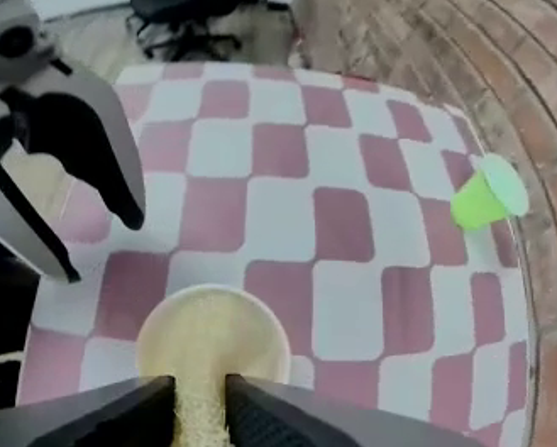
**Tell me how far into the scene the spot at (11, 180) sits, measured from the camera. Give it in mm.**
80

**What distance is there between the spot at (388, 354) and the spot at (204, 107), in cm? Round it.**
36

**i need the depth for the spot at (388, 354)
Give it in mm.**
235

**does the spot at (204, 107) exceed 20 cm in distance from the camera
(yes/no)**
yes

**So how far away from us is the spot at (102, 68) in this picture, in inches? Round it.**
59

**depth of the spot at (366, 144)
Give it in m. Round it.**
0.34

